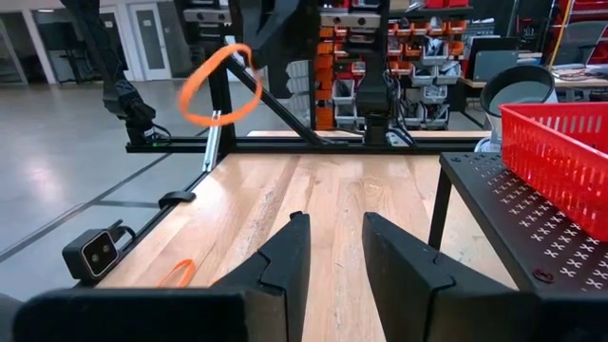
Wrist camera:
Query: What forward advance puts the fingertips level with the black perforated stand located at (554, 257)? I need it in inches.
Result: 2.2 inches.
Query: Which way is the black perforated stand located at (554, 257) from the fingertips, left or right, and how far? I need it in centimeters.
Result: Right by 13.7 centimeters.
